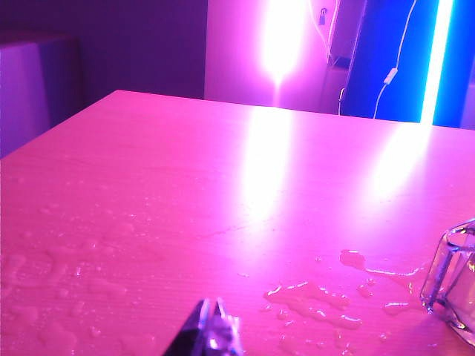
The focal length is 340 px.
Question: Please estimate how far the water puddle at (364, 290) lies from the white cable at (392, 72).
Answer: 119.1 centimeters.

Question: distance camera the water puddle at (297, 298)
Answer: 31.5 centimeters.

